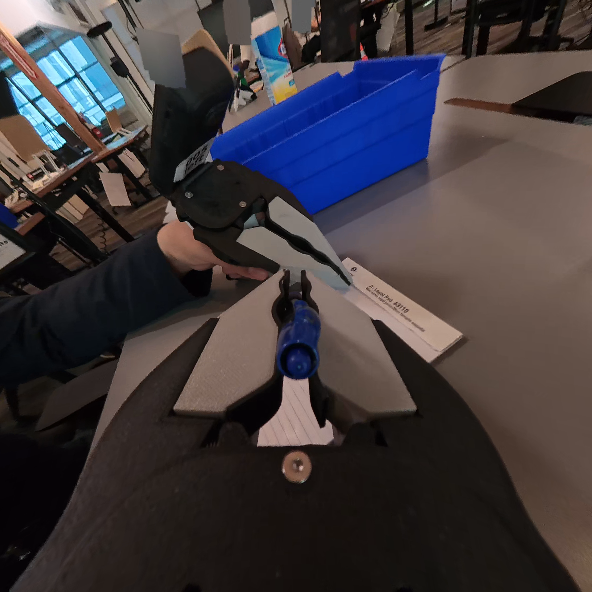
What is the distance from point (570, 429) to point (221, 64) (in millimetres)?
268

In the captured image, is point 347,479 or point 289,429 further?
point 289,429

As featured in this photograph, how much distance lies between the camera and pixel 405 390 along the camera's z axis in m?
0.069

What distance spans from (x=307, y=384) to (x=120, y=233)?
3331 mm

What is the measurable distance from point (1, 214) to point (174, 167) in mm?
2010

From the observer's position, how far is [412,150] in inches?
12.63

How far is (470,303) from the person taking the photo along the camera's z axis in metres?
0.184

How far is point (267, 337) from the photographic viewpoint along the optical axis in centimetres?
8.7

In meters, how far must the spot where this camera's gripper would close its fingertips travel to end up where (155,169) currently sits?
0.139

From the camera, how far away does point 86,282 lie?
11.98 inches

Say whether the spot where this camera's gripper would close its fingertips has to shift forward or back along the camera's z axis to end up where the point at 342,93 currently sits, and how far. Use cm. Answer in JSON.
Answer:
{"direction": "forward", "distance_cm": 26.9}

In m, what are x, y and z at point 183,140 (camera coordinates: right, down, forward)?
(-0.069, -0.095, 0.152)

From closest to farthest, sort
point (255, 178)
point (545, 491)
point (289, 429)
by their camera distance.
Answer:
point (545, 491), point (289, 429), point (255, 178)

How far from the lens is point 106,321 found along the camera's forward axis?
0.311 m

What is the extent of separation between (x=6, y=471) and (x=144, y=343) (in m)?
0.230

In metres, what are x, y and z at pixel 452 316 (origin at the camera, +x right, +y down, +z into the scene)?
(0.116, 0.015, 0.184)

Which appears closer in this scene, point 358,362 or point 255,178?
point 358,362

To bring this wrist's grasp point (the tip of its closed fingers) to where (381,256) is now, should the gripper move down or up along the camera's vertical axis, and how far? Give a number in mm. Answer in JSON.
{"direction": "up", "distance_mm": 25}

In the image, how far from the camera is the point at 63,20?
4.135 m

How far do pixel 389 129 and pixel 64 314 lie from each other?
0.449 metres

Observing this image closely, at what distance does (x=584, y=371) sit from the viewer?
137mm

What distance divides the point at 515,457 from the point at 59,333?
1.457 ft

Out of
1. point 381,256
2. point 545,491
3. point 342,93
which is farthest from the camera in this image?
point 342,93

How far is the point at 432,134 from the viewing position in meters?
0.372

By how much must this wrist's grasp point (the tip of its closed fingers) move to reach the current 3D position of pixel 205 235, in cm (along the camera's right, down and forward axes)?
(-7.0, -3.3, 4.2)

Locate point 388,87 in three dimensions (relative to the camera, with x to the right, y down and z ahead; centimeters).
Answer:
(9.6, -21.6, 25.8)

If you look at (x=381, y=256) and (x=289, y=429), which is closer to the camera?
(x=289, y=429)
